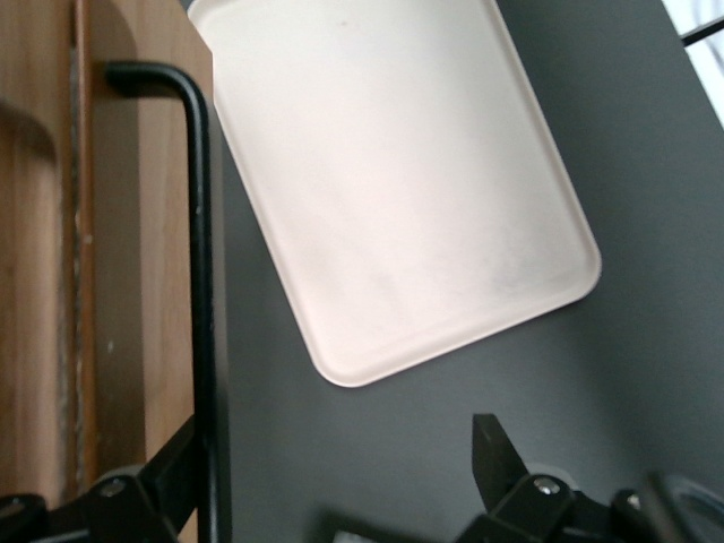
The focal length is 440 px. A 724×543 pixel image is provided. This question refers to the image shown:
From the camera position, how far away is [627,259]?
38.8cm

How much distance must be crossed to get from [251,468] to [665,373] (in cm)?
38.1

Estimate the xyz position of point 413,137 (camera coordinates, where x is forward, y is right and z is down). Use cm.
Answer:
(39.1, 4.2, -12.1)

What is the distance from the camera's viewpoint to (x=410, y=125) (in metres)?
0.391

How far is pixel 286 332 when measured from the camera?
1.289ft

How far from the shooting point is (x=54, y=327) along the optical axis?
0.385ft

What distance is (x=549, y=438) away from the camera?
38.6 cm

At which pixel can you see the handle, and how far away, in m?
(203,284), 0.128 m

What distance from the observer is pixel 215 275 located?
0.131 metres

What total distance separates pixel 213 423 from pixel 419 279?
281mm

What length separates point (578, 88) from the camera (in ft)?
1.283

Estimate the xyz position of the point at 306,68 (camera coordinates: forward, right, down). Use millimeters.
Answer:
(393, -55, -185)

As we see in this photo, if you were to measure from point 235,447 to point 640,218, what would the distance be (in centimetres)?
41.9

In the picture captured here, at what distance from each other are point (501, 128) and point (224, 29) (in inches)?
10.52

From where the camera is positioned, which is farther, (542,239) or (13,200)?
(542,239)

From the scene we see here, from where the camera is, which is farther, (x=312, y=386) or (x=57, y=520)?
(x=312, y=386)

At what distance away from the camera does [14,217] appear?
0.113 meters

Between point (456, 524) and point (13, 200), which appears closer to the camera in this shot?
point (13, 200)
